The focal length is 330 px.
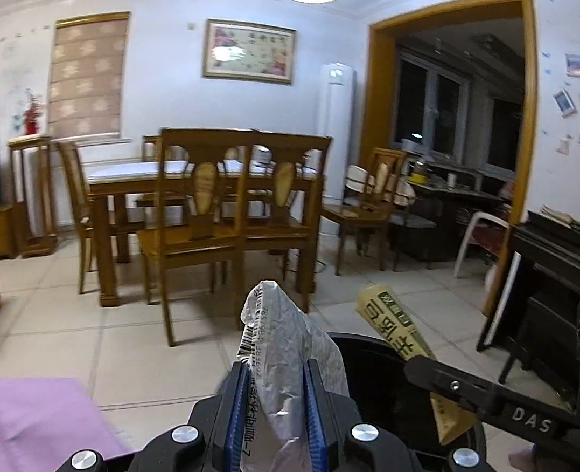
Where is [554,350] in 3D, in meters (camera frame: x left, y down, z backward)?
(-1.409, 0.521, -1.254)

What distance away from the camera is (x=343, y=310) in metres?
2.024

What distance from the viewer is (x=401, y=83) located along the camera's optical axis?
394.3 centimetres

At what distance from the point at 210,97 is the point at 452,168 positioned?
3047mm

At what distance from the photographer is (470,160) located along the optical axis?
4.530 meters

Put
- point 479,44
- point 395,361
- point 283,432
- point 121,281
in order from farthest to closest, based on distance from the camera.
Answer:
point 479,44
point 121,281
point 395,361
point 283,432

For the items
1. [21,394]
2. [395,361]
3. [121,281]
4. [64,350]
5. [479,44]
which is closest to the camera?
[21,394]

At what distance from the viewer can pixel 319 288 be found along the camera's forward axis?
7.549 ft

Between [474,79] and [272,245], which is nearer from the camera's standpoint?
[272,245]

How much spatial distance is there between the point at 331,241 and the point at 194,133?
2222 millimetres

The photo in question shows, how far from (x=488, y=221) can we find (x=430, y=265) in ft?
2.436

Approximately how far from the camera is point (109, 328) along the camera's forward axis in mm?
1560

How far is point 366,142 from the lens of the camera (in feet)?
11.991

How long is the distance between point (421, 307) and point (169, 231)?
1707 millimetres

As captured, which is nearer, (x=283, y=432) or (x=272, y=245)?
(x=283, y=432)

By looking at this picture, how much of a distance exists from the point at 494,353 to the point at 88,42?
4350 mm

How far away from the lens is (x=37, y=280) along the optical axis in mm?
1976

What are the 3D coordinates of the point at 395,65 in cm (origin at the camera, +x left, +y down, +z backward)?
(-138.3, -229.5, -383.7)

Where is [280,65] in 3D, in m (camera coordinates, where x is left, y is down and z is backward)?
(0.082, -1.915, -3.370)

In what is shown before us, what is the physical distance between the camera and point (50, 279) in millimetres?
2016

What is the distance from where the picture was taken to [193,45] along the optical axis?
117.24 inches

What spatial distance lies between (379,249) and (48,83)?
3.770 m

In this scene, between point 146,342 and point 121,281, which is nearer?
point 146,342
